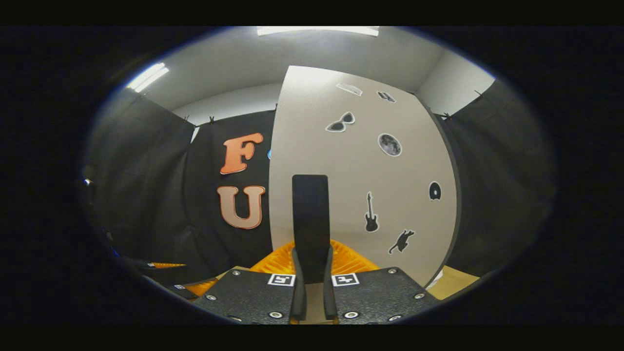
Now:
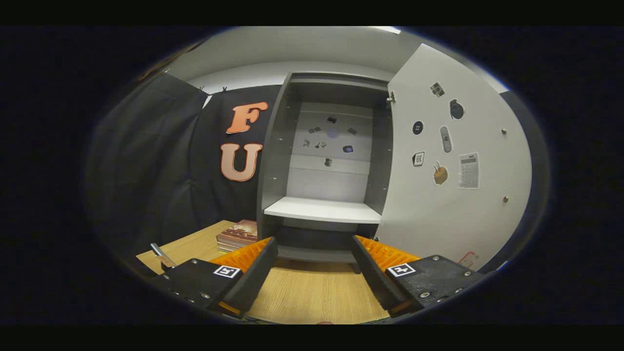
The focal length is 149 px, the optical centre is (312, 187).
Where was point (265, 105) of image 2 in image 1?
[260, 137]
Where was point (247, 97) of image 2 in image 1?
[238, 128]
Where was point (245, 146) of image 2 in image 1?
[245, 189]
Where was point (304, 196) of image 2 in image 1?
hidden
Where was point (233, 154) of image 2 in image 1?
[233, 198]
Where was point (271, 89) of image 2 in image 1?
[265, 117]
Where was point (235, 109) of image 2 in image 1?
[226, 143]
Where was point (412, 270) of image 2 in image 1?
on the gripper
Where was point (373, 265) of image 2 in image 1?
on the gripper
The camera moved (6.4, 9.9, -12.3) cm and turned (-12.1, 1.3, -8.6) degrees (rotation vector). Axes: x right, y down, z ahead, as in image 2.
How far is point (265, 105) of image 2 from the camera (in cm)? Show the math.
Match in image 1: (260, 137)
Lens distortion: too large to triangulate
Depth by eye: about 86.5 cm
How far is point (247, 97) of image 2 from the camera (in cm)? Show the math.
Match in image 1: (238, 128)
Lens distortion: too large to triangulate
Depth by eye: about 83.7 cm
